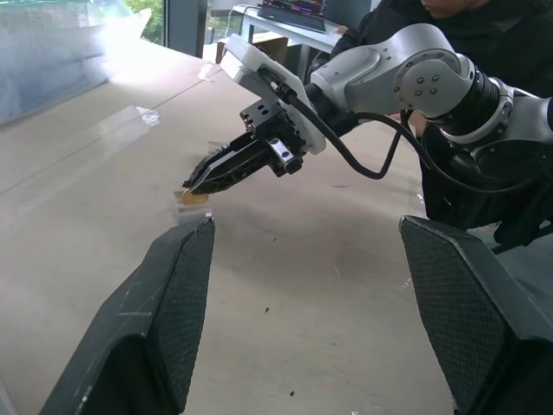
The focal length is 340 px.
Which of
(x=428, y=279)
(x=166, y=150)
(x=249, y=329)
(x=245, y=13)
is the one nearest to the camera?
(x=428, y=279)

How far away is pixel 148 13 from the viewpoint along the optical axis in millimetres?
495

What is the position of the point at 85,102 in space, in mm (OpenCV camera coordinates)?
(-257, -141, 448)

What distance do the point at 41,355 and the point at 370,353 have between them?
208mm

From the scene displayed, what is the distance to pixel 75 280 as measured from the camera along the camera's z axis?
0.788 feet

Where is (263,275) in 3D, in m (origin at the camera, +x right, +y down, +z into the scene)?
(-0.011, 0.055, 0.278)

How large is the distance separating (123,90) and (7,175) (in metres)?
0.236

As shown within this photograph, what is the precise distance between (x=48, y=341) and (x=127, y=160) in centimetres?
21.4

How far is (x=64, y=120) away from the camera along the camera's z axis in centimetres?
40.5

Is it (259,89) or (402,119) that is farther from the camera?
(402,119)

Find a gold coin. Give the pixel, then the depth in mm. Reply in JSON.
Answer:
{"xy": [194, 198], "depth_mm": 303}

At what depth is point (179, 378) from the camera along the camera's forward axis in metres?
0.069

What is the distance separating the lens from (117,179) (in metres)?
0.338

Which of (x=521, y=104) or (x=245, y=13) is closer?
(x=521, y=104)

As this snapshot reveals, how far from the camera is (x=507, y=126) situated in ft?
0.937

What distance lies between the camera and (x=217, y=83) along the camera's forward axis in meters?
0.580

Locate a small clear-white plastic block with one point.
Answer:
[184,218]

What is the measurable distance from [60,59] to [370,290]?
0.424 meters

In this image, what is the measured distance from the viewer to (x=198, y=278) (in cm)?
8.5
